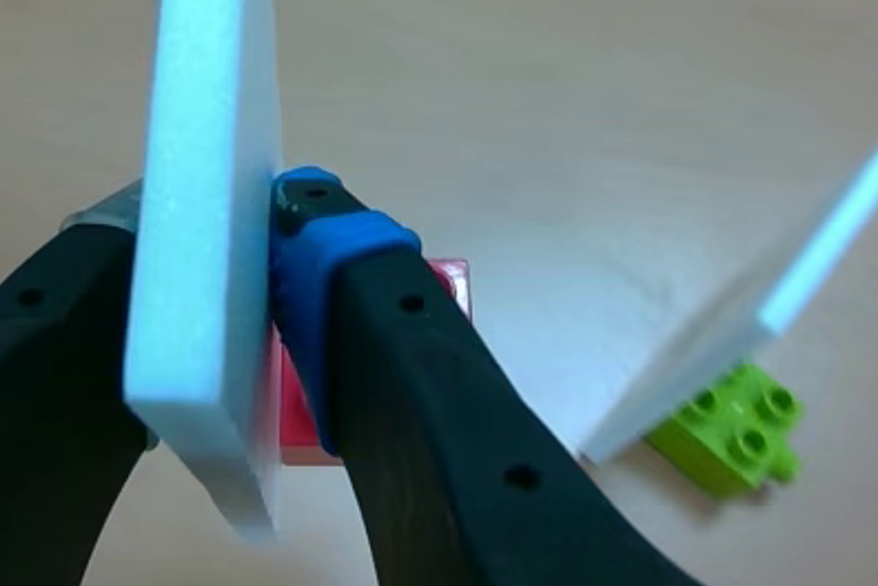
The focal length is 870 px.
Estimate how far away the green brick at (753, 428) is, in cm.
24.6
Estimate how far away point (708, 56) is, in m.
0.34
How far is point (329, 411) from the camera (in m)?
0.11
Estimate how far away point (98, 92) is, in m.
0.31
